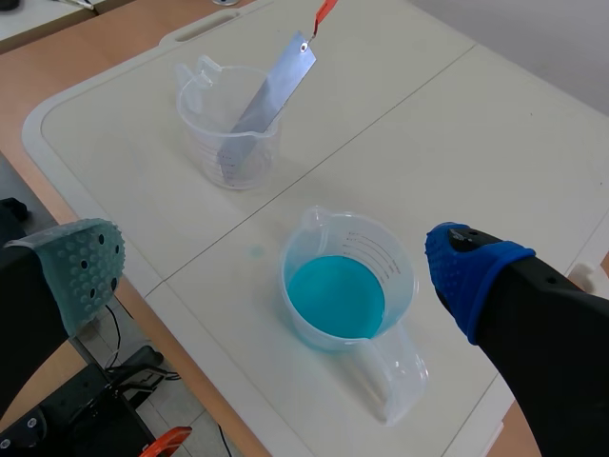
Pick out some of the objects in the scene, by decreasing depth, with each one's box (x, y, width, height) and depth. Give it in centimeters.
1. clear plastic measuring cup: [175, 55, 106, 134]; 35.6 cm
2. metal strip: [218, 31, 98, 154]; 30.6 cm
3. clear plastic measuring cup: [280, 207, 148, 219]; 28.5 cm

